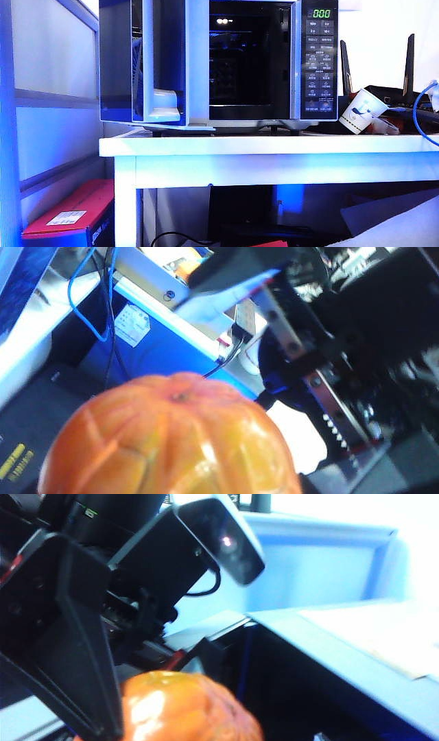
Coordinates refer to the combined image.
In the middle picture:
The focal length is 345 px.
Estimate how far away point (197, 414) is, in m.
0.084
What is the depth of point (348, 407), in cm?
17.9
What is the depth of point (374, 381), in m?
0.177
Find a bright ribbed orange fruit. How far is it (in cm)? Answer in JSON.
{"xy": [169, 456], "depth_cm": 7.5}
